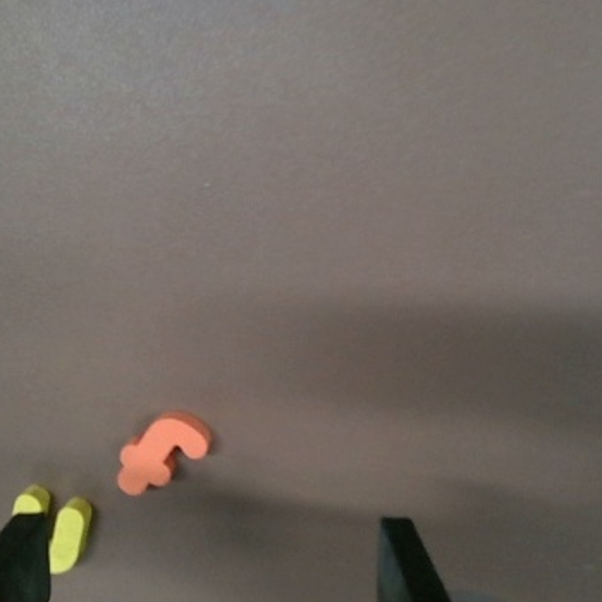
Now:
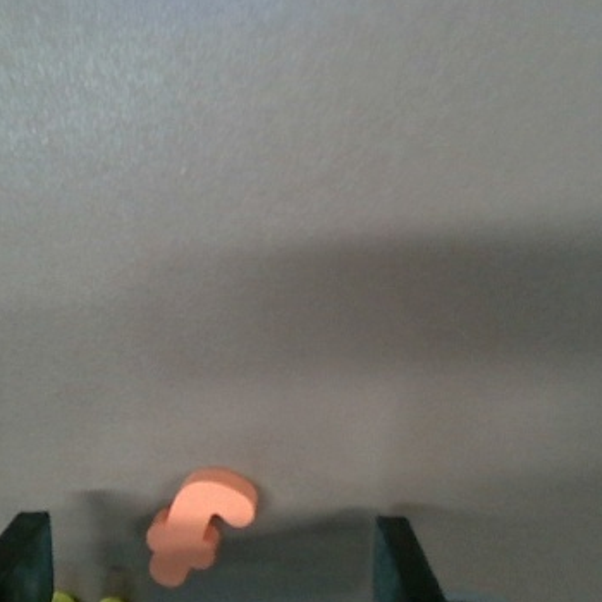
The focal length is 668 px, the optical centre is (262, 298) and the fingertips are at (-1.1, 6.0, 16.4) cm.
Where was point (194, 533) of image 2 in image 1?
[157, 458]
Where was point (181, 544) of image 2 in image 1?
[145, 464]
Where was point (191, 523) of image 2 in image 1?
[156, 450]
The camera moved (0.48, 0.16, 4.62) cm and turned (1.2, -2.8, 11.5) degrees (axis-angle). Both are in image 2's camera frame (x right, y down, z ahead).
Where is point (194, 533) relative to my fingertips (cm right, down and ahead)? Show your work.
In image 1: (157, 458)
Lens distortion: small
With the camera's turn undone = (157, 458) rotated by (-1.2, 2.8, -11.5) degrees = (225, 486)
Disparity in y = 486 − 533 = -47 px
Pixels from centre = 486 − 298 = 188 px
Depth = (focal length × move down − pixels from centre × move ahead) ÷ disparity = (668 × 0.16 − 188 × 4.62) ÷ (-47) = (106.88 − 868.56) ÷ (-47) = -761.68 ÷ (-47) = 16.2 cm
Right of the camera = (x − centre x) × depth ÷ focal length = (194 − 262) × 16.2 ÷ 668 = -1.6 cm
Down from the camera = (y − centre y) × depth ÷ focal length = (533 − 298) × 16.2 ÷ 668 = 5.7 cm
Offset = (right, down, depth) − fingertips = (-1.6, 5.7, 16.2) − (-1.1, 6.0, 16.4) = (-0.5, -0.3, -0.2) cm
Would the fingertips close on that exact spot? yes
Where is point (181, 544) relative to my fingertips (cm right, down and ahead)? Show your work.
In image 1: (145, 464)
Lens distortion: small
With the camera's turn undone = (145, 464) rotated by (-1.2, 2.8, -11.5) degrees = (214, 495)
Disparity in y = 495 − 544 = -49 px
Pixels from centre = 495 − 298 = 197 px
Depth = (focal length × move down − pixels from centre × move ahead) ÷ disparity = (668 × 0.16 − 197 × 4.62) ÷ (-49) = (106.88 − 910.14) ÷ (-49) = -803.26 ÷ (-49) = 16.4 cm
Right of the camera = (x − centre x) × depth ÷ focal length = (181 − 262) × 16.4 ÷ 668 = -2.0 cm
Down from the camera = (y − centre y) × depth ÷ focal length = (544 − 298) × 16.4 ÷ 668 = 6.0 cm
Offset = (right, down, depth) − fingertips = (-2.0, 6.0, 16.4) − (-1.1, 6.0, 16.4) = (-0.9, 0.0, 0.0) cm
Would the fingertips close on that exact spot? yes
